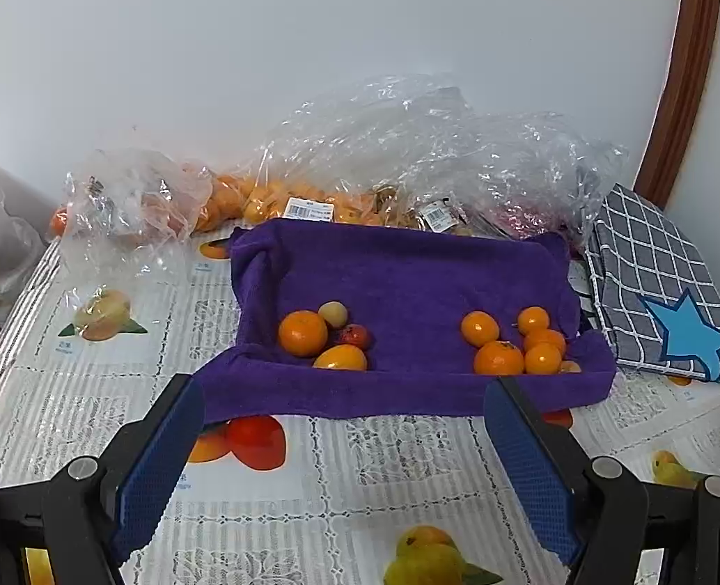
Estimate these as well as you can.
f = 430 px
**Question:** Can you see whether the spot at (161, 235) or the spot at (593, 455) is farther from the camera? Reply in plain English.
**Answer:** Ranking the spot at (161, 235) and the spot at (593, 455) by depth, the farther comes out as the spot at (161, 235).

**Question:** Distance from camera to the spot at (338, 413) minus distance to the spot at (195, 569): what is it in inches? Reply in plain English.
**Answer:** The additional distance from the camera to the spot at (338, 413), beyond the spot at (195, 569), is 4.2 inches.

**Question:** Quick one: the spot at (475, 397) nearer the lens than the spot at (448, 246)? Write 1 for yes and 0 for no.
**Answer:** 1

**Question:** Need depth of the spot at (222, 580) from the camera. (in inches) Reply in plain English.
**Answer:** The distance from the camera to the spot at (222, 580) is 8.1 inches.

